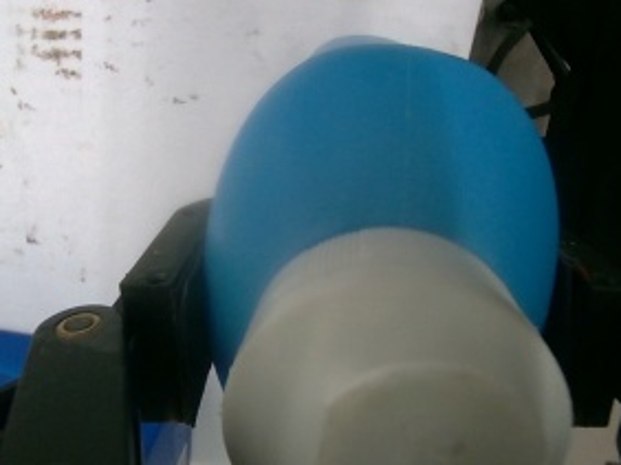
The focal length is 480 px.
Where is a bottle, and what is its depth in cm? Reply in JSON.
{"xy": [382, 243], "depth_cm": 6.8}
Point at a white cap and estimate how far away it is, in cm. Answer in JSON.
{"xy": [395, 371], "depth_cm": 5.1}
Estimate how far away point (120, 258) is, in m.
0.335
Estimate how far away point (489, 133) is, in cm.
8.5
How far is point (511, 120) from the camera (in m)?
0.088
